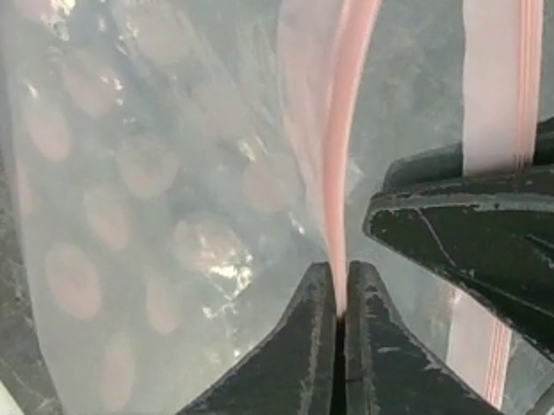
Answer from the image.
> The surface at (405, 227) further away than the surface at (2, 292)?
no
> Which is at less depth: the surface at (373, 280) or the surface at (166, 282)? Answer in a sentence.
I'd say the surface at (373, 280).
> Which is the more distant of the surface at (353, 316) and the surface at (544, 111)? Tell me briefly.
the surface at (544, 111)
> From where this photo was taken, how far away is the surface at (271, 405)? Round it. Tell me briefly.
8 cm.
> How far from the surface at (373, 280) is the surface at (353, 316)? Round it. Tell me briefly.
Close to 2 cm.
